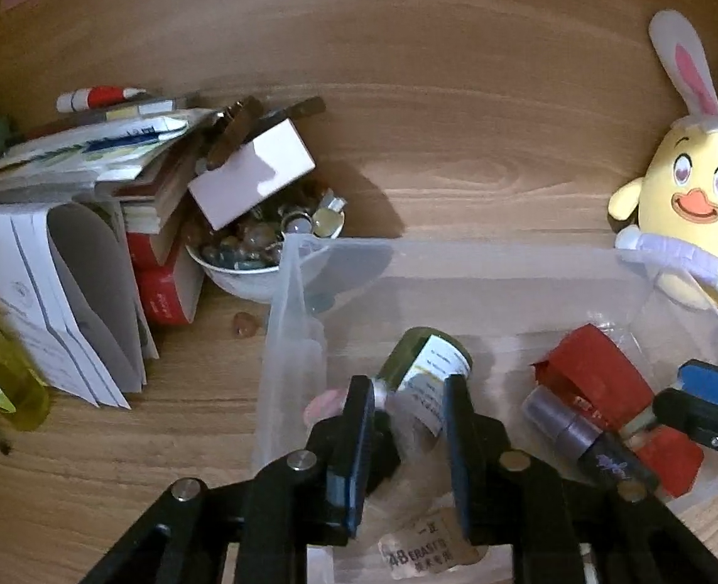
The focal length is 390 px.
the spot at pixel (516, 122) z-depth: 27.5 cm
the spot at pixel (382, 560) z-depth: 14.0 cm
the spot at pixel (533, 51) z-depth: 23.5 cm
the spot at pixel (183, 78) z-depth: 22.5 cm
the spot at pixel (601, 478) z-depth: 14.5 cm
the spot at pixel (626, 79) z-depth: 24.4 cm
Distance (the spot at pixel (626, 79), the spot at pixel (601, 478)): 32.5 cm
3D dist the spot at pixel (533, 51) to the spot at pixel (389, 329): 23.9 cm
